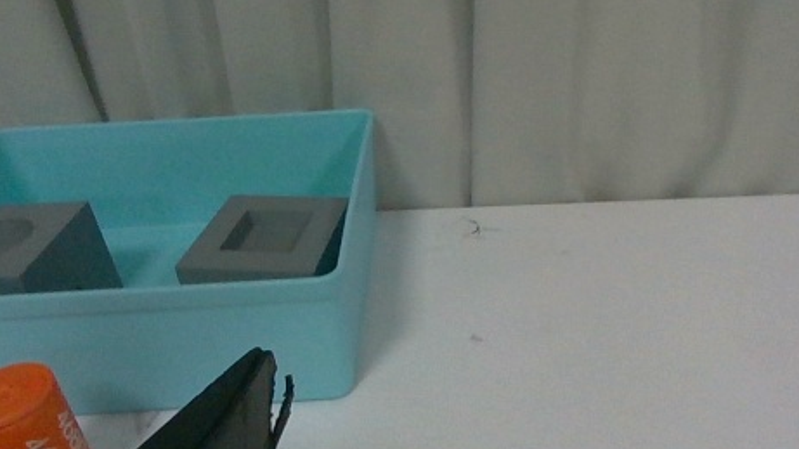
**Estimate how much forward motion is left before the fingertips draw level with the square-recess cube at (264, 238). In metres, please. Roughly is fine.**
0.31

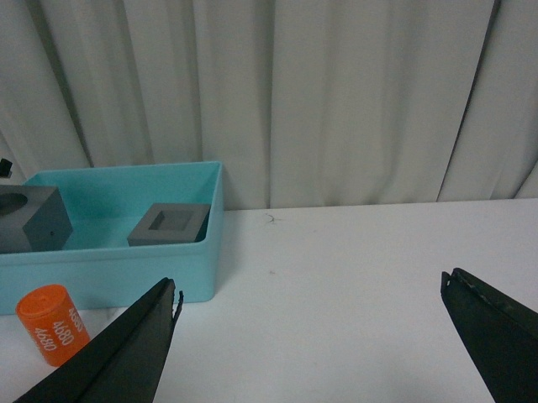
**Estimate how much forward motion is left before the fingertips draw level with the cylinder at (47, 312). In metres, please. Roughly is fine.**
0.15

